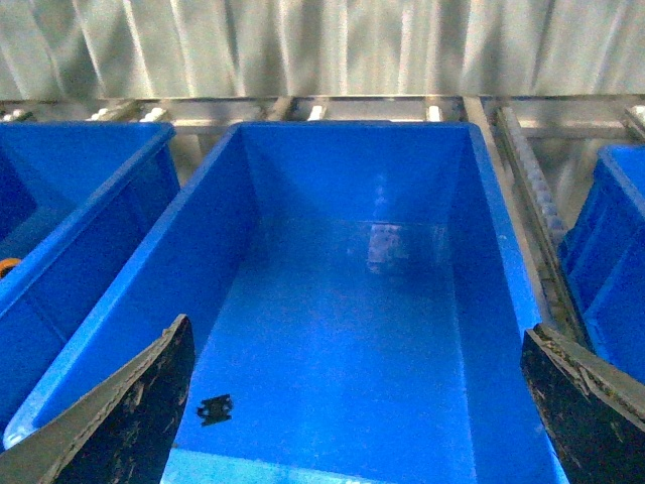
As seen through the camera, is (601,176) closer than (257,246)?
Yes

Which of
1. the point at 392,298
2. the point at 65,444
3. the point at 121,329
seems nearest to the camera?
the point at 65,444

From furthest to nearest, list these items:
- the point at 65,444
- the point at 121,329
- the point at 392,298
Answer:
the point at 392,298, the point at 121,329, the point at 65,444

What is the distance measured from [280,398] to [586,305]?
391 mm

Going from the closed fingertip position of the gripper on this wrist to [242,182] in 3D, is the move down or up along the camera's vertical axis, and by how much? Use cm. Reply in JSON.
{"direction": "up", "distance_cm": 12.6}

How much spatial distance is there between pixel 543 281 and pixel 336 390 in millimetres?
326

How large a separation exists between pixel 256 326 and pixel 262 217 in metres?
0.251

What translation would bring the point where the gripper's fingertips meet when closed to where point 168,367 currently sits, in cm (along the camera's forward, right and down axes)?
(-1.5, -4.1, 0.3)

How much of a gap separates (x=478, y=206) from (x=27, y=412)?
0.482m

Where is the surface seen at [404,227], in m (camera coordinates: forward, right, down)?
(0.693, 0.141, -0.034)

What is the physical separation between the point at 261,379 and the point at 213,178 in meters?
0.272

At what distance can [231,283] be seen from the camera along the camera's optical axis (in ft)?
1.971

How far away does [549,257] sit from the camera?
0.563 metres

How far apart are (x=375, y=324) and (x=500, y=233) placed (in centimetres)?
20.1

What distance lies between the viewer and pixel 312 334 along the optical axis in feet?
1.708

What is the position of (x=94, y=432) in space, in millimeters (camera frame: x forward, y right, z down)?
(65, -37, 30)

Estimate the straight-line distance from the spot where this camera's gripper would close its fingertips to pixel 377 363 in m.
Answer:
0.398

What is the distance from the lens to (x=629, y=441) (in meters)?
0.068

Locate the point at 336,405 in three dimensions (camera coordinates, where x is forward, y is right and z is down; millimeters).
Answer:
(443, 14, 176)

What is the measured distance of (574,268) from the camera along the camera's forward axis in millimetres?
521

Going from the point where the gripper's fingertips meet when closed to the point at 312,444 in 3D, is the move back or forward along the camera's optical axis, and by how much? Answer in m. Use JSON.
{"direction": "forward", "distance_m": 0.309}

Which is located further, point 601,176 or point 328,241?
point 328,241

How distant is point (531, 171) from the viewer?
71.9 centimetres

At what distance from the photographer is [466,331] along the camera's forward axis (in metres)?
0.475

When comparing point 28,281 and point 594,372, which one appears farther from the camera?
point 28,281

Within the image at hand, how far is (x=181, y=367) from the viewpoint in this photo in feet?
0.304

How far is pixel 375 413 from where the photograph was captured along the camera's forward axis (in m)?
0.426
